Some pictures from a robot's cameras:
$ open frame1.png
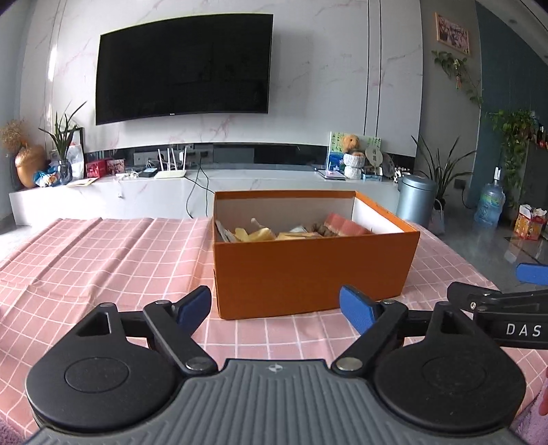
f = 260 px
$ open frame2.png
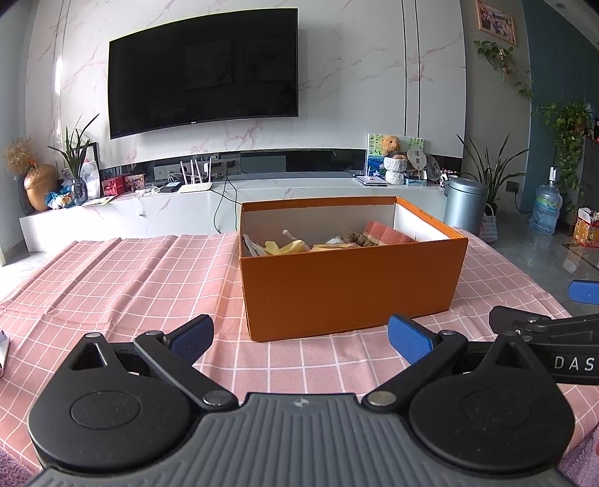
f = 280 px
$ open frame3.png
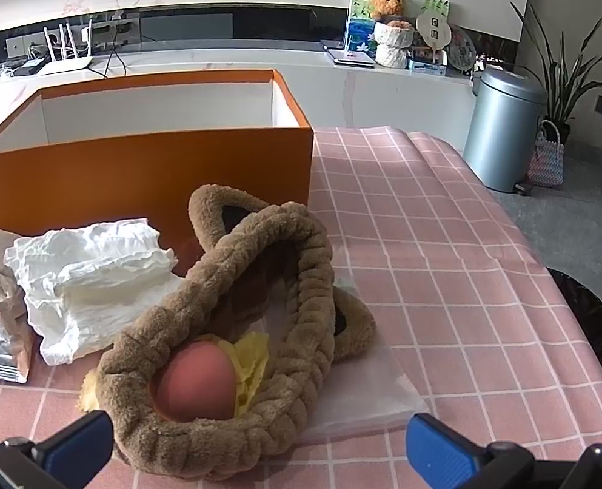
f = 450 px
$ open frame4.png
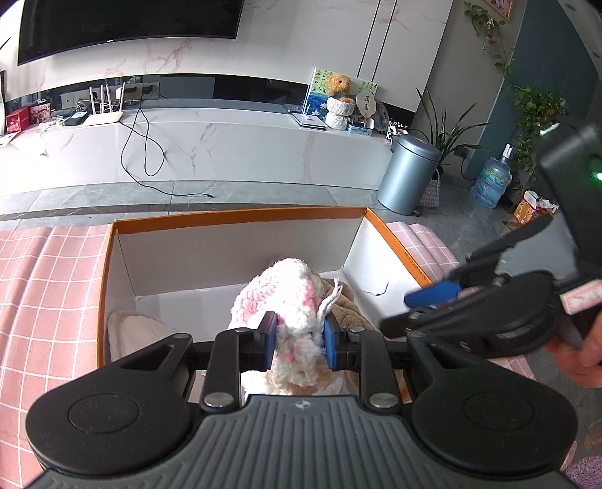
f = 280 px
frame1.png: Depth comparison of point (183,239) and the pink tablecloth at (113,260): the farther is point (183,239).
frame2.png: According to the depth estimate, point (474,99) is 5.0 feet from the camera.
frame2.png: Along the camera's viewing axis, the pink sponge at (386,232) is 1.4 feet out.
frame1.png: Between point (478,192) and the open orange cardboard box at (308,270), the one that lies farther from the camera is point (478,192).
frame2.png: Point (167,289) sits 1.4 feet from the camera.
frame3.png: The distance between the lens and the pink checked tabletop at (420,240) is 1.5 feet.
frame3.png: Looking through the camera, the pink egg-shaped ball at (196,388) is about 0.8 feet away.
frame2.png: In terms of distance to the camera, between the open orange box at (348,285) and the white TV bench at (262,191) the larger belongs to the white TV bench.
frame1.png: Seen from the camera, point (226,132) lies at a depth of 5.3 feet.
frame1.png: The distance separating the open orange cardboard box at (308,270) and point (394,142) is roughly 5.8 feet.
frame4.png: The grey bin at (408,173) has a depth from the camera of 4.4 feet.
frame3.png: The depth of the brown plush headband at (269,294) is 1.1 feet.
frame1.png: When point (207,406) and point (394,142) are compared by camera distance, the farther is point (394,142).
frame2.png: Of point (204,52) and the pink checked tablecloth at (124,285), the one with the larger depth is point (204,52).
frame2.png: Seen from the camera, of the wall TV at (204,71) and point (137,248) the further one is the wall TV at (204,71).
